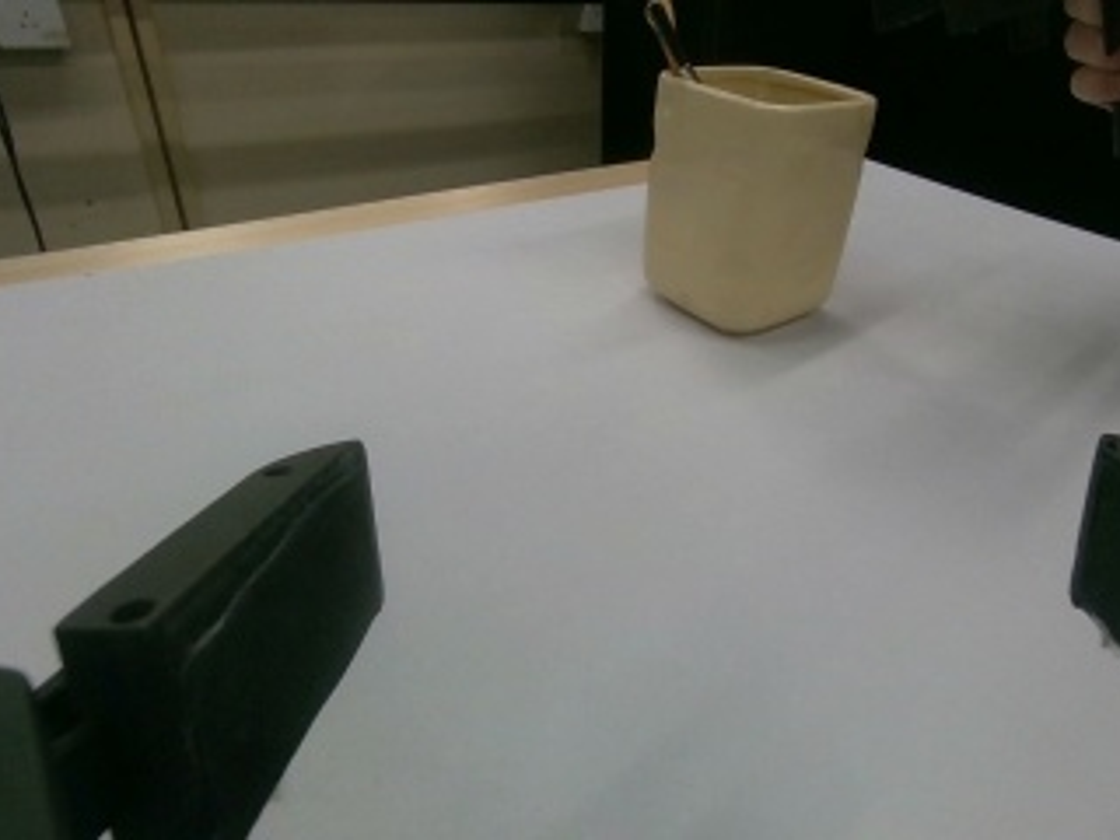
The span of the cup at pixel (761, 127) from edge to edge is 0.098 m.
